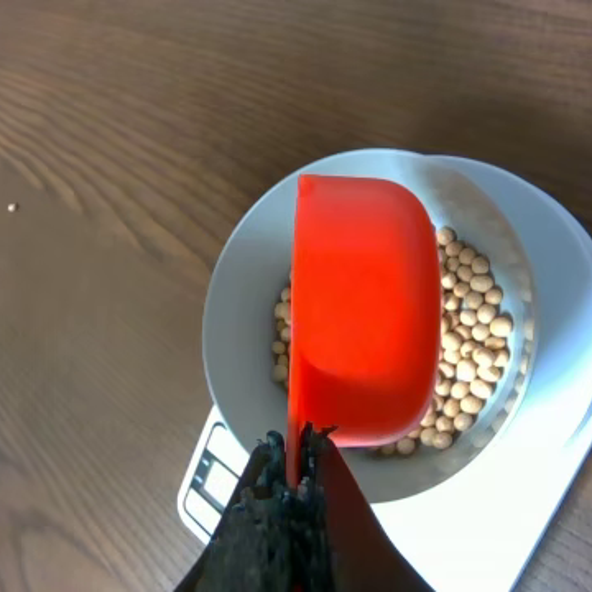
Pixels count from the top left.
Suppose a camera move to centre the white scale seen at 469,548 is too small. Which side of centre will the white scale seen at 469,548 still be on, left or right?
right
If you push the white scale seen at 469,548 toward the centre of the photo, on which side of it are you, left or right?
right
